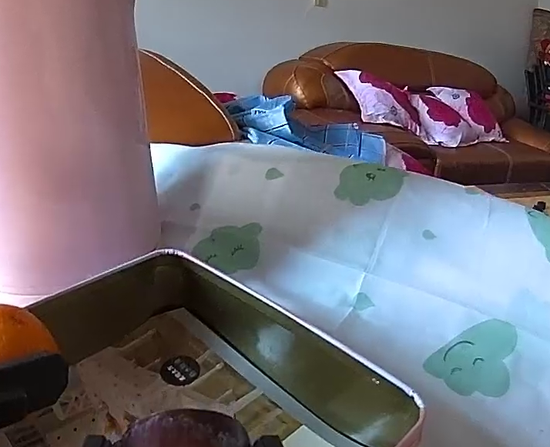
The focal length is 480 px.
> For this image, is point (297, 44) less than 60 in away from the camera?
No
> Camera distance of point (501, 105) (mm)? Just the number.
3169
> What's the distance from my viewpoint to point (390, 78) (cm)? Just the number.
266.6
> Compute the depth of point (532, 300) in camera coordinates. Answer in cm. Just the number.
25.8
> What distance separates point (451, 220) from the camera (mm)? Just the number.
295
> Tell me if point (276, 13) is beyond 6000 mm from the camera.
No
